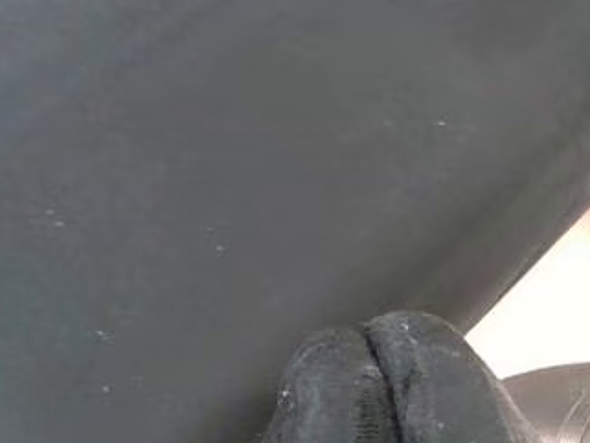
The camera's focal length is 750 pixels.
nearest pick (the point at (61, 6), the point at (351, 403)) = the point at (351, 403)
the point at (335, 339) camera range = 85 mm
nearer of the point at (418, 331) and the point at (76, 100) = the point at (418, 331)
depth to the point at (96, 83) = 181 mm
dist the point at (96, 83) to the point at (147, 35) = 24 mm
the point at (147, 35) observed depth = 198 mm
